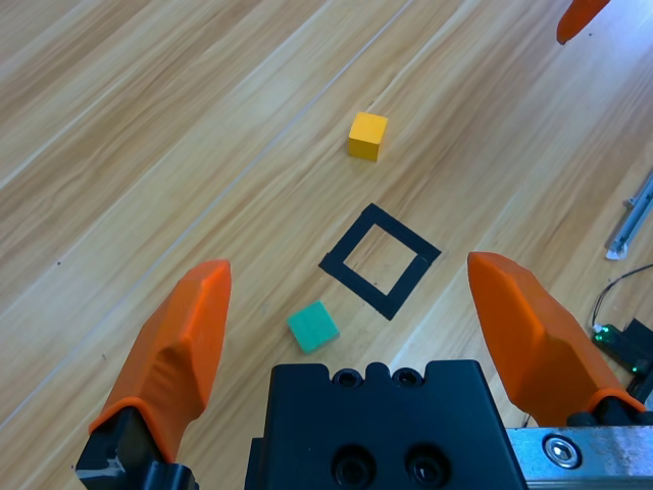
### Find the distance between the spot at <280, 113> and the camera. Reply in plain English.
I'd say 21.2 inches.

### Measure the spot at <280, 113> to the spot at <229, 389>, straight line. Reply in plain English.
Roughly 13.9 inches in a straight line.

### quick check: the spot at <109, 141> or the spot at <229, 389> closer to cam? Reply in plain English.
The closer one is the spot at <229, 389>.

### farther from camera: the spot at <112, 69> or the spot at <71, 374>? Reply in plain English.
The more distant is the spot at <112, 69>.

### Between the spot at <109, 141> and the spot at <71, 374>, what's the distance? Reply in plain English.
Just about 11.9 inches.

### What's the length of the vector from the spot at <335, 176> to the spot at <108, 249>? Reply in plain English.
My estimate is 11.5 inches.

